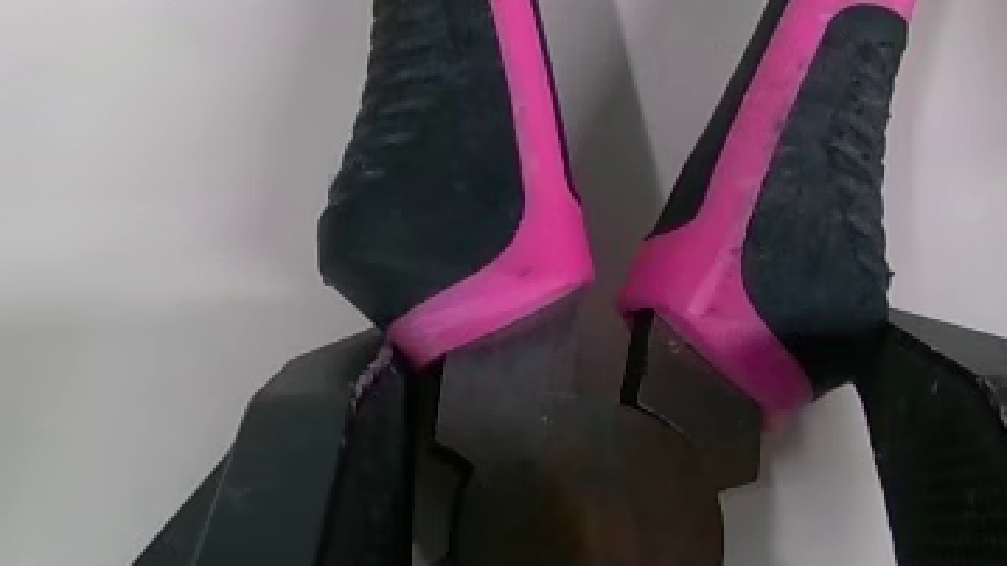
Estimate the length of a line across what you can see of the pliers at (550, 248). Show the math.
Real span ≈ 4.6 cm
Endpoints: (321, 222), (884, 287)
Span in the image = √((884 − 321)² + (287 − 222)²) = 567 px
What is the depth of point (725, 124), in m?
0.093
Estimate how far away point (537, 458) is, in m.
0.081
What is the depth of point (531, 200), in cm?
8.2
